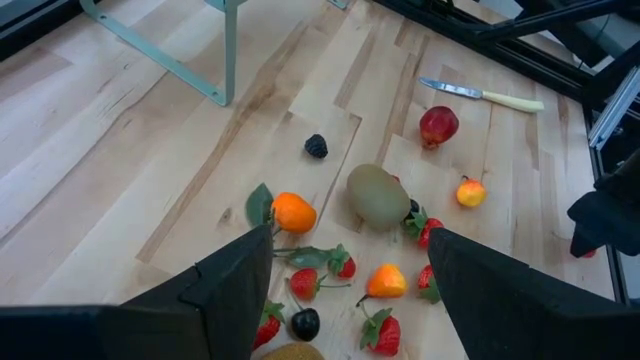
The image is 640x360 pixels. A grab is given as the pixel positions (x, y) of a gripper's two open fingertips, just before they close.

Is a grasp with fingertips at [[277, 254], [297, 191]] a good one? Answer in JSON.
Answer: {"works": true}

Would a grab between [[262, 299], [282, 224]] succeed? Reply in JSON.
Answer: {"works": false, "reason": "finger_hits_object"}

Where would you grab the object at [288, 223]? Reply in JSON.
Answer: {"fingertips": [[284, 259], [294, 187]]}

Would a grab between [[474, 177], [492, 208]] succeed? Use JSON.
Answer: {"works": false, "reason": "misses"}

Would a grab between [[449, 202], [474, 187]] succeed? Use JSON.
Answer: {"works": true}

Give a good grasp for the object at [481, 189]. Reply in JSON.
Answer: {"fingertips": [[460, 179], [472, 214]]}

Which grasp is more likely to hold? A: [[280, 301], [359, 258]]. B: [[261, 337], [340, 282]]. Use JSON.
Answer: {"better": "A", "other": "finger_hits_object"}

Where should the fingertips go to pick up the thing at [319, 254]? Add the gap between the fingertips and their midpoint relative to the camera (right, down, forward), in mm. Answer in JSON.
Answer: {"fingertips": [[286, 308], [351, 244]], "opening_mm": 88, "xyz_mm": [-1, 84, 299]}

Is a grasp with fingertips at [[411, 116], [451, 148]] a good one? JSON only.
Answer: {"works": true}

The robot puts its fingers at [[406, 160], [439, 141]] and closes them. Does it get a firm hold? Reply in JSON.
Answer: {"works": false, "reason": "finger_hits_object"}

